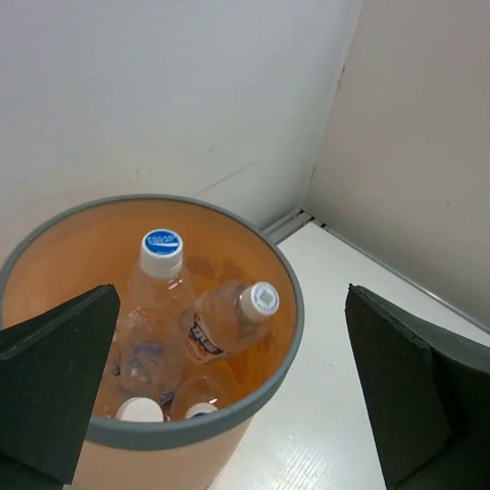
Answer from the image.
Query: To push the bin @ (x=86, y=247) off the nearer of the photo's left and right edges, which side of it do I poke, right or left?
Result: Right
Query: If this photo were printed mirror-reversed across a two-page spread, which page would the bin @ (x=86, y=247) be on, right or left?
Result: Right
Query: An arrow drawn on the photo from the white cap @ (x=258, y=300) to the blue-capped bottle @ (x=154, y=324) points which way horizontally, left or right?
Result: Left
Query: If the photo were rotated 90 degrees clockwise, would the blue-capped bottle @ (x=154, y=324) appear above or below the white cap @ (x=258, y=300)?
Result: Above
